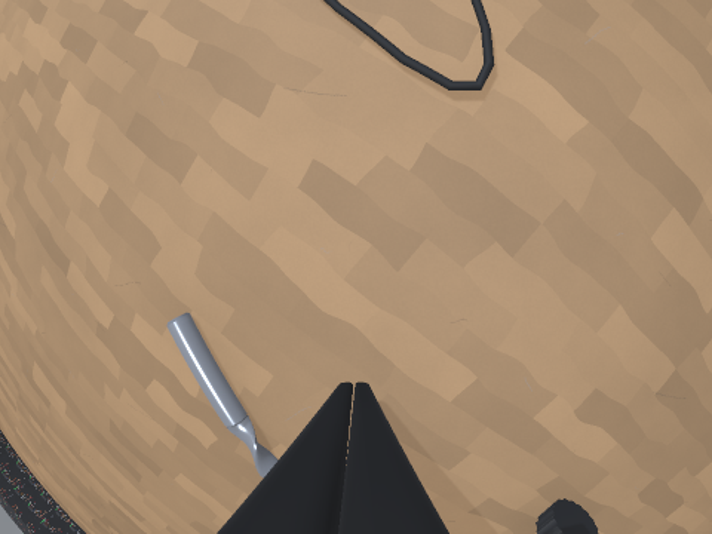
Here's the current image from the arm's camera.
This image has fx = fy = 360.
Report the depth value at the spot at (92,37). 11.9 centimetres or so.
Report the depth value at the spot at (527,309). 10.3 centimetres or so.
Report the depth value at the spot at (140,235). 13.0 centimetres or so.
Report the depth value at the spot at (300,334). 12.2 centimetres or so.
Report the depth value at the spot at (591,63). 8.2 centimetres or so.
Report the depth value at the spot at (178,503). 16.8 centimetres or so.
